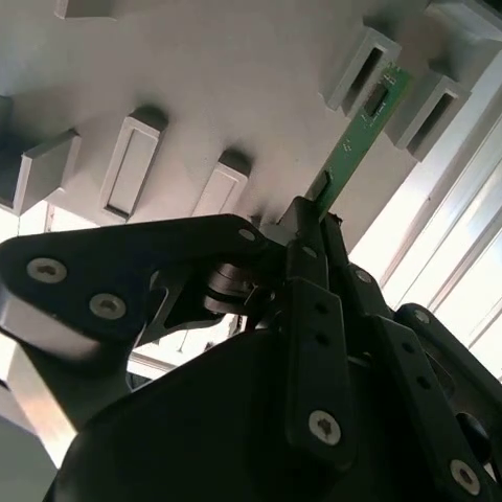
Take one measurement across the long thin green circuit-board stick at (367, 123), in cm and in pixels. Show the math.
Actual size ≈ 5.7 cm
Edge pixels: (315, 204), (402, 70)
Apparent size = √((402 - 315)² + (204 - 70)²) = 160 px
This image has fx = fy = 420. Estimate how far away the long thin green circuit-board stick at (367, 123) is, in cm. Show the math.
Depth = focal length · actual size / apparent size = 420 · 5.7 / 160 = 15.0 cm
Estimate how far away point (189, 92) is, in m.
0.198
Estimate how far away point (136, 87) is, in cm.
19.7
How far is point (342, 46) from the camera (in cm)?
18.5
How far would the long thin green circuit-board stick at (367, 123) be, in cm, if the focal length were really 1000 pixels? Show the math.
Depth = focal length · actual size / apparent size = 1000 · 5.7 / 160 = 35.6 cm
